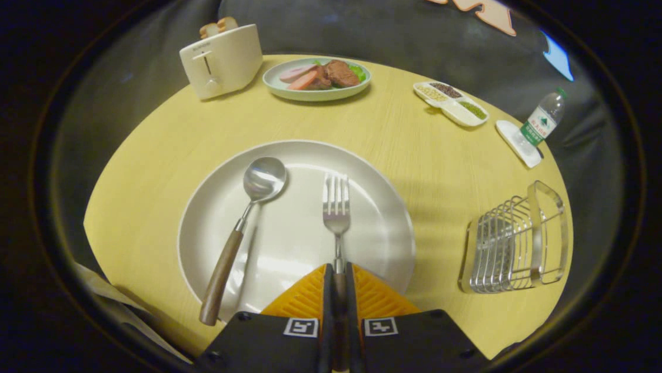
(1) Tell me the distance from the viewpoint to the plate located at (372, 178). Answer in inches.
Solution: around 7.6 inches
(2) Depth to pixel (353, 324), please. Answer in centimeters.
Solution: around 6.5 centimeters
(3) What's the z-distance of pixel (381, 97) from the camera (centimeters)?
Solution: around 32.3 centimeters
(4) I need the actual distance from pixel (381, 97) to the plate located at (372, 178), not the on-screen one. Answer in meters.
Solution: around 0.232 meters
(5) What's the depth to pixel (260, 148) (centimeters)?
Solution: around 20.0 centimeters
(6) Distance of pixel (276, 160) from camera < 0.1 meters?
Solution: no
